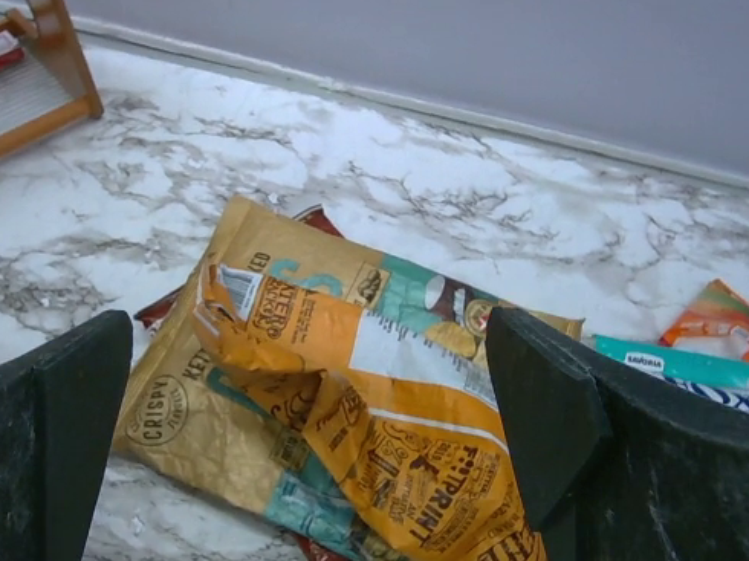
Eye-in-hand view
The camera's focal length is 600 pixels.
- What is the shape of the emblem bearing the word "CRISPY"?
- The emblem is circular.
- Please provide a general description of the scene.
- Several printed packets lie on a white surface with grey marble-like veining, with a crumpled orange one resting on top of a larger tan and teal one. Further colourful packaging is partly visible at the right, and a brown-framed object stands in the upper-left corner. Two dark gripper fingers extend into view from the left and right, and a plain greyish wall is visible behind the surface.
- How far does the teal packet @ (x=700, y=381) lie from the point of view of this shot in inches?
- 14.1 inches
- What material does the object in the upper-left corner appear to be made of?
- Its brown frame appears to be made of wood.
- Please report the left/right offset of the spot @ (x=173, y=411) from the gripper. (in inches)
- left: 3.7 inches
